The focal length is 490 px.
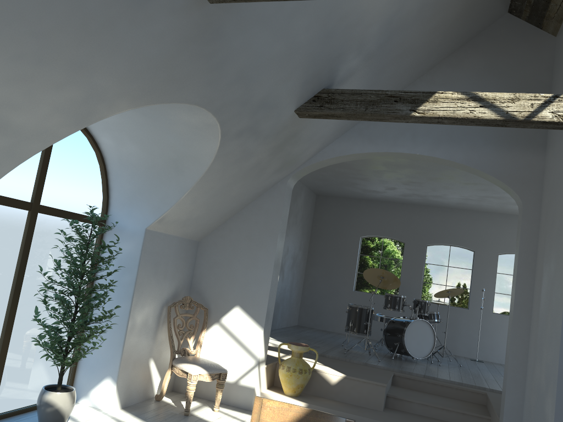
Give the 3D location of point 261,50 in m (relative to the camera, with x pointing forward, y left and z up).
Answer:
(3.56, 0.14, 1.18)

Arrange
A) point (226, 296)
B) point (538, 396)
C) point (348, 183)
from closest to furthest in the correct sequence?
point (538, 396)
point (226, 296)
point (348, 183)

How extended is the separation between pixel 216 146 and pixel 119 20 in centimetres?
181

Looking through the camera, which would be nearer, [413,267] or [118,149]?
[118,149]

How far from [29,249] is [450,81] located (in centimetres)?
461

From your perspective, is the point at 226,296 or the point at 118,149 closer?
the point at 118,149

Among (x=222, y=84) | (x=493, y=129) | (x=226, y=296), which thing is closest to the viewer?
(x=222, y=84)

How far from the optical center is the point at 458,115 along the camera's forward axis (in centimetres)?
412

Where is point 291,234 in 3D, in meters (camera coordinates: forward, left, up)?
(9.63, -0.19, -0.47)

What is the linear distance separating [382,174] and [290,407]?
6.30m

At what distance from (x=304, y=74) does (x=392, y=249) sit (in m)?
6.99

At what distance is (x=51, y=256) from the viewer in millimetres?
4263

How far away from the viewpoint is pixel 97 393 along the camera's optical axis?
4.82 meters

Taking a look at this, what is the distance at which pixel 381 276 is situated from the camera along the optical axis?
26.0 ft

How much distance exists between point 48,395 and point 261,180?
2.95 metres

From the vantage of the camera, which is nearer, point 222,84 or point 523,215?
point 222,84

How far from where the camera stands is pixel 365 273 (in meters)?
8.01

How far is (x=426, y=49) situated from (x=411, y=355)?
4757 mm

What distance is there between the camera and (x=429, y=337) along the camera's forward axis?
787cm

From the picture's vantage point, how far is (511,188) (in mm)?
5072

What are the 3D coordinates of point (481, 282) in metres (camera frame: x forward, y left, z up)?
(9.76, -4.00, -1.42)

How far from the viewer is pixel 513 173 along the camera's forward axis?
16.7 feet

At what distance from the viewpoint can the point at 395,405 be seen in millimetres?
5977
